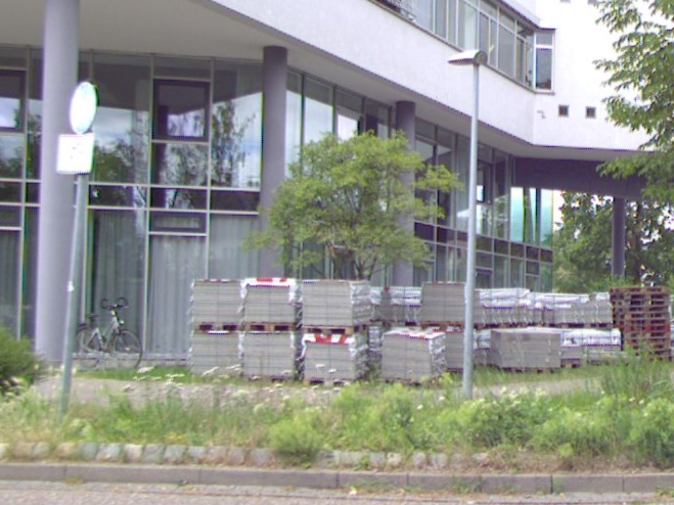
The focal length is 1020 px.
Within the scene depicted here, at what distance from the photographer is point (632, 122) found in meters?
12.2

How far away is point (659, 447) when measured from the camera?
7097 millimetres

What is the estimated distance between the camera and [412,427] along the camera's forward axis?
7.63 meters

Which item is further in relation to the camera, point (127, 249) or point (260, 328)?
point (127, 249)

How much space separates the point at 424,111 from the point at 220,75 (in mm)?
5658

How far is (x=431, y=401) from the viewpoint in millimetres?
9809

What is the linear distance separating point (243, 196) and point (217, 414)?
14816 millimetres

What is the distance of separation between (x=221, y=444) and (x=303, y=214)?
9.90 metres

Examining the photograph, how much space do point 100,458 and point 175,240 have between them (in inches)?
598

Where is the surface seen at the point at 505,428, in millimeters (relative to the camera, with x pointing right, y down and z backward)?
(1270, 1277, -7489)

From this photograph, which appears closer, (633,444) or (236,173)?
(633,444)

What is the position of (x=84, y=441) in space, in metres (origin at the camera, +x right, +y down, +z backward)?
(-1.86, 1.37, -7.96)

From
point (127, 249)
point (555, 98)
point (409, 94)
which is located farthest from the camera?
point (555, 98)

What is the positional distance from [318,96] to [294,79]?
101cm

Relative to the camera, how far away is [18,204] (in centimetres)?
2258

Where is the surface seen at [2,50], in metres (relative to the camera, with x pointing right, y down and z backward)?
(-7.03, -4.15, -23.46)

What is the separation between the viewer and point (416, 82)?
25053 mm

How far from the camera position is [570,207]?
45.6 meters

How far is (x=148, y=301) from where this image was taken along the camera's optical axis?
22.6m

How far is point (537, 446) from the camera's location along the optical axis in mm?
7321

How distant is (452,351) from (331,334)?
2.96 metres

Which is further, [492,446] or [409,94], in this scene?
[409,94]

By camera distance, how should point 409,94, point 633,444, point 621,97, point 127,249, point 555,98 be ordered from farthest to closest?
1. point 555,98
2. point 409,94
3. point 127,249
4. point 621,97
5. point 633,444
